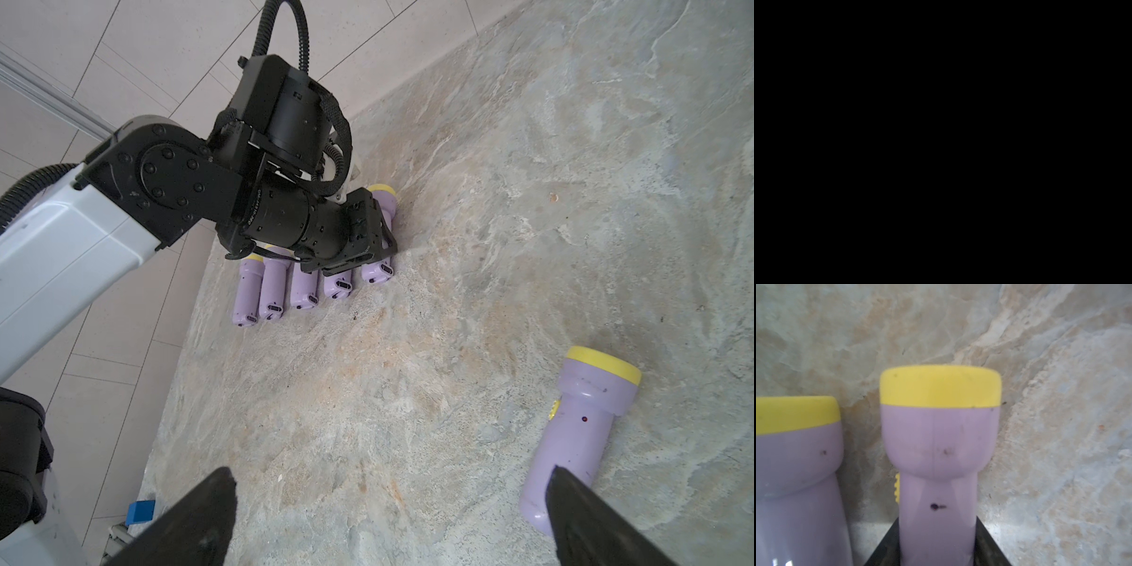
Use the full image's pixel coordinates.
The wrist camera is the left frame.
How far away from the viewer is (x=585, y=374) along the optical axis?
8.38 inches

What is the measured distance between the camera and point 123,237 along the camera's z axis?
217mm

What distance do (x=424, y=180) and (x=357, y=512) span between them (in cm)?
38.1

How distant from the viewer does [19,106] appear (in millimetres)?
637

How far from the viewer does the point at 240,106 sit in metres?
0.254

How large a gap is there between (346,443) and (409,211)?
284 mm

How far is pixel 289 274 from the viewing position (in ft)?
1.785

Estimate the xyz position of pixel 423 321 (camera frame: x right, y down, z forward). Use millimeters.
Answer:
(54, 42, 356)

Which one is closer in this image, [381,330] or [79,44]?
[381,330]

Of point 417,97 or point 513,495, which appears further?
point 417,97

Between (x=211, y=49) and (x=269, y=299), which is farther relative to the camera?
(x=211, y=49)

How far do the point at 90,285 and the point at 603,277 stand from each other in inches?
15.13

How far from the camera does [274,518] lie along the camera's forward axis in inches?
15.30

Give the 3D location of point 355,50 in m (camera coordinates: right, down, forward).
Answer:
(-0.034, -0.354, 0.540)

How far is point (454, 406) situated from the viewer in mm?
301

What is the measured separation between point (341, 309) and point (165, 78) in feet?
1.765

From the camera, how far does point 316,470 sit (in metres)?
0.375
